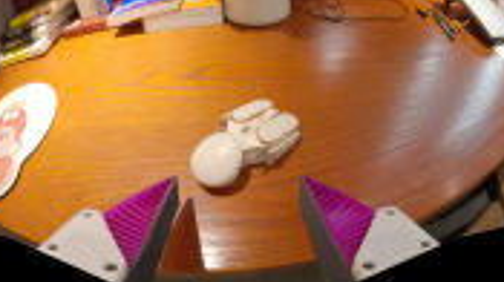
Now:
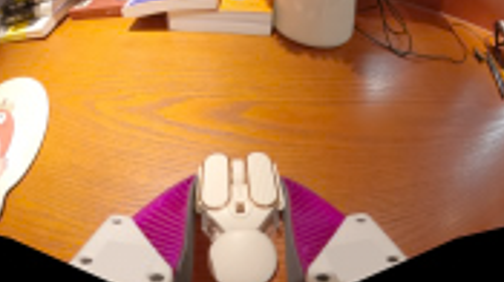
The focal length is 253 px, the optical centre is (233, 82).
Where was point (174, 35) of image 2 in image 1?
[149, 35]
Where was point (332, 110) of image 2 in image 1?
[273, 63]
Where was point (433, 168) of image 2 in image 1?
[370, 92]
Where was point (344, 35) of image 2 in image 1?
[281, 13]
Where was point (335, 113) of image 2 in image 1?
[275, 64]
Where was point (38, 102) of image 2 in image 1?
[47, 95]
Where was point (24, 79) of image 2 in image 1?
[30, 85]
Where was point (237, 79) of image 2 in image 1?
[199, 54]
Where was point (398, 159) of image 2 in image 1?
[333, 88]
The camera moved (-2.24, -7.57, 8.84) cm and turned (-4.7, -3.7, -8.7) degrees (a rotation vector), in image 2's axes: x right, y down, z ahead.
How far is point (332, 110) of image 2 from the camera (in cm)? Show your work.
In image 1: (273, 63)
Lens distortion: too large to triangulate
Depth by eye ≈ 25.6 cm
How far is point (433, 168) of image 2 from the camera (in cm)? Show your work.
In image 1: (370, 92)
Lens distortion: too large to triangulate
Depth by eye ≈ 19.3 cm
